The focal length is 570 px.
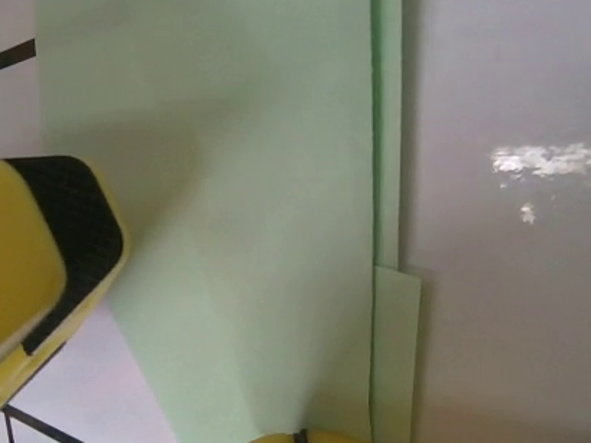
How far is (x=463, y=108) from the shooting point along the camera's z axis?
70 millimetres

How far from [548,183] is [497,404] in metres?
0.03

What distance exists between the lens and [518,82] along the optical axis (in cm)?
6.5

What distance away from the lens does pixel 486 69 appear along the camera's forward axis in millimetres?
67

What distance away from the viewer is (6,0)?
137mm

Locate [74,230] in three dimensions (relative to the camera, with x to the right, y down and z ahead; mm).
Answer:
(-29, 1, 74)

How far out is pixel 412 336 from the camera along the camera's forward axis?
0.256 ft

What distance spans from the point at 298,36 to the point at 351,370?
5.0 cm

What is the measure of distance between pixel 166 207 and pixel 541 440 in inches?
2.92

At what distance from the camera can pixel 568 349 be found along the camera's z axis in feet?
0.21

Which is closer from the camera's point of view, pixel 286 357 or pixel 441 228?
pixel 441 228

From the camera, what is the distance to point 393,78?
7.5cm

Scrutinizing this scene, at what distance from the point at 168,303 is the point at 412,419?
0.06 m

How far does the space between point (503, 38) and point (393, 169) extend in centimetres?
2.1

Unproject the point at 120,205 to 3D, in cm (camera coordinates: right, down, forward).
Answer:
(-3.6, -0.3, 11.9)

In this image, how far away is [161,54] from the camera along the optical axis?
104 mm

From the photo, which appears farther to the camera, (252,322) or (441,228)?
(252,322)

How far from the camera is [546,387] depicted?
6.7 cm

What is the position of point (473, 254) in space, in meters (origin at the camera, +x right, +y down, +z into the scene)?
(0.022, 0.004, 0.071)

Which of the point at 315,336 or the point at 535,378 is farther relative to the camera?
the point at 315,336
